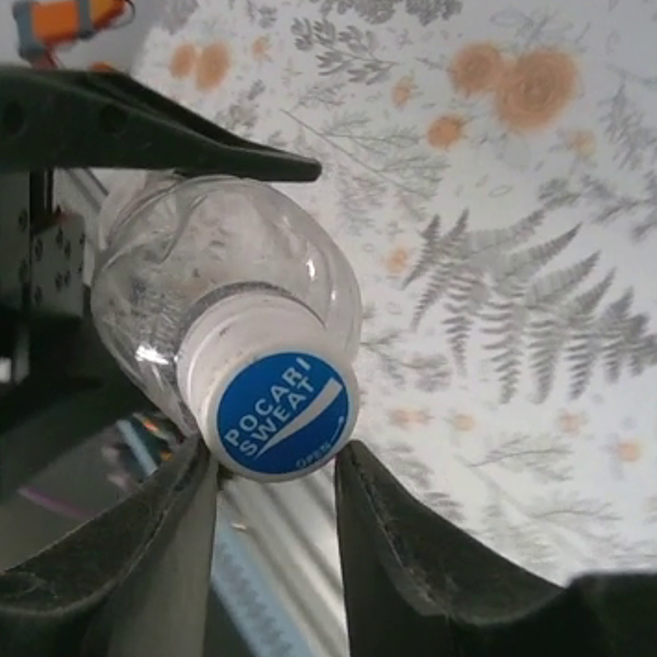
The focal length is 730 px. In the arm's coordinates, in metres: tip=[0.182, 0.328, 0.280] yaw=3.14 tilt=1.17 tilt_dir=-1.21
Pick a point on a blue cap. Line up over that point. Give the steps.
Blue cap: at (280, 415)
Where the gripper would land: (631, 466)
Error right in the image ≈ 0.017 m, ignoring height (the point only appears left of the landing spot because of the viewpoint)
Error up in the image ≈ 0.004 m
Image right, in the arm's axes = (cos(yaw), sin(yaw)) = (cos(3.14), sin(3.14)) = (-1.000, 0.002)
Image up, in the arm's axes = (-sin(yaw), cos(yaw)) = (-0.002, -1.000)
Move = error right · image right + error up · image up = 0.017 · (-1.000, 0.002) + 0.004 · (-0.002, -1.000) = (-0.017, -0.004) m
New position = tip + move = (0.182, 0.328) + (-0.017, -0.004) = (0.165, 0.324) m
Length of the move = √((-0.017)² + (-0.004)²) = 0.017 m
Lined up already (within 0.02 m)? 0.017 < 0.02, so yes
